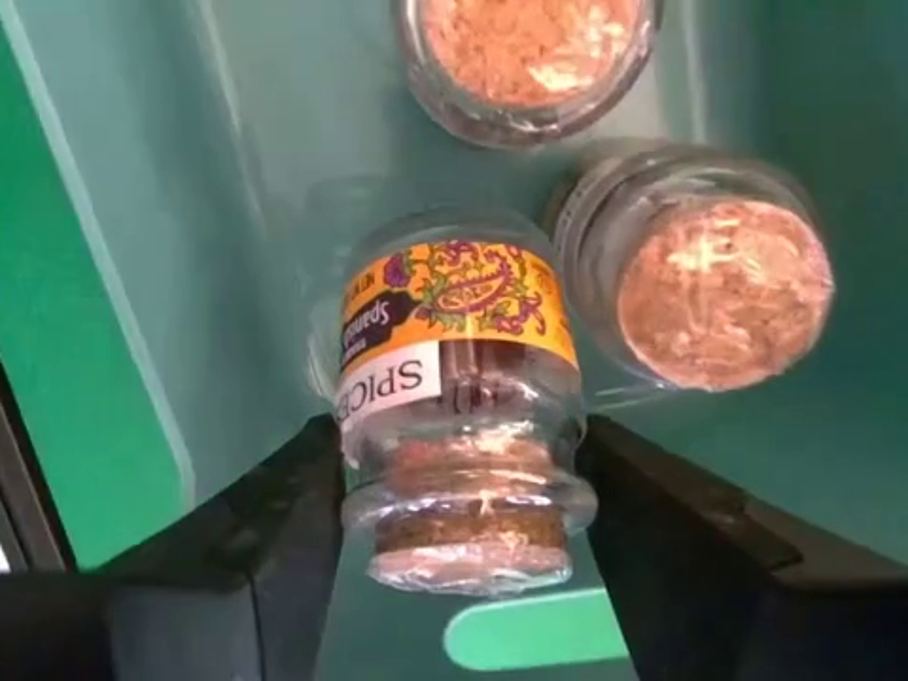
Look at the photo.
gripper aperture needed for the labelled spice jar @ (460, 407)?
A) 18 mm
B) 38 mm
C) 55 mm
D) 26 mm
B
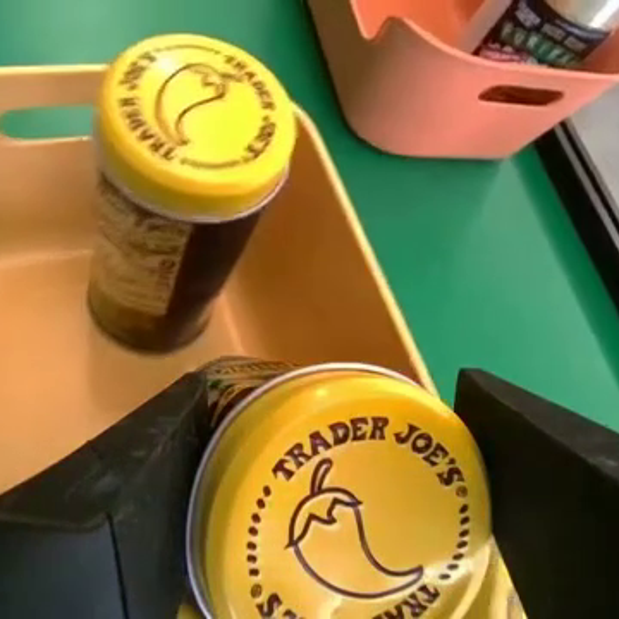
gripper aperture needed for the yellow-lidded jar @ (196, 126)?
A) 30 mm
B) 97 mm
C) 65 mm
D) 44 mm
D
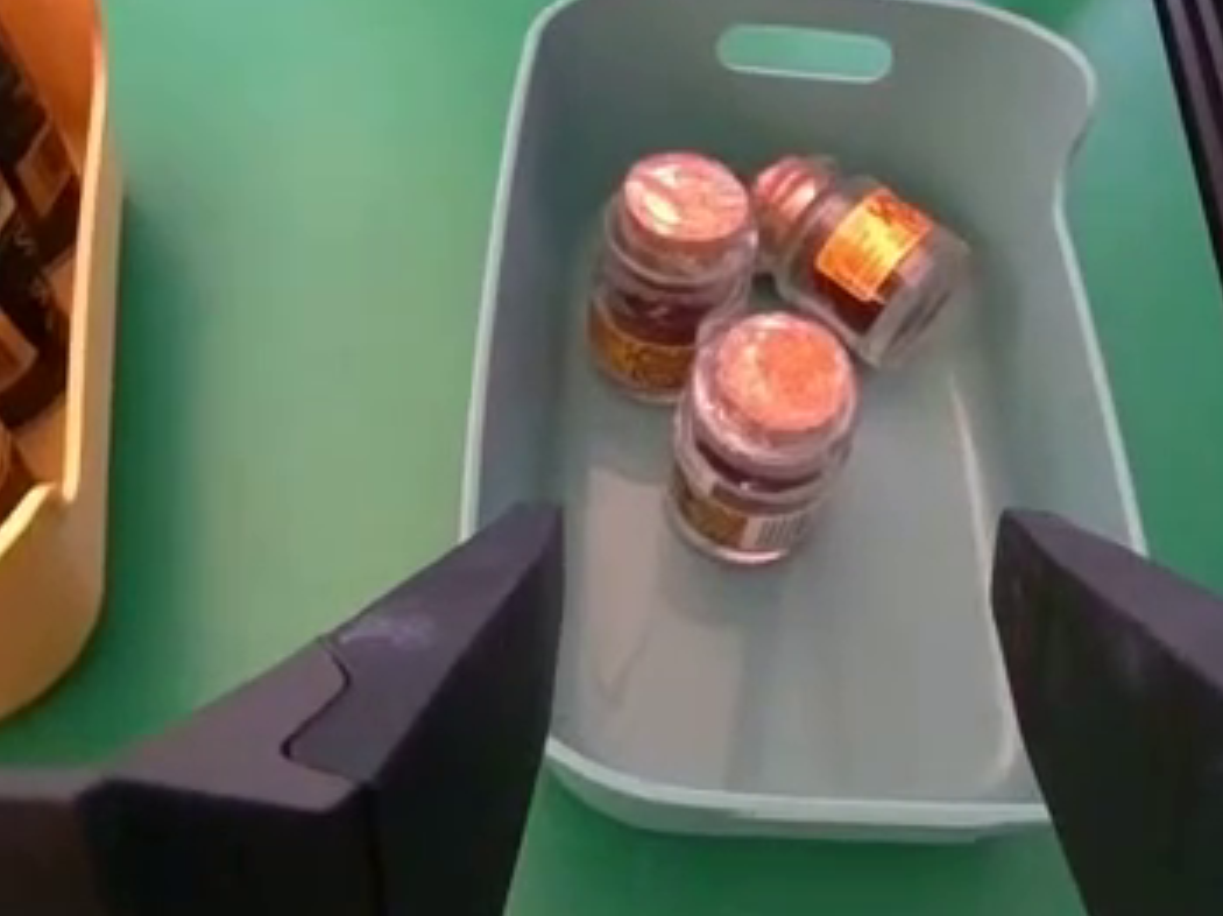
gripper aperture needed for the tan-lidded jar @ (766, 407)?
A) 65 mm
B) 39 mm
B
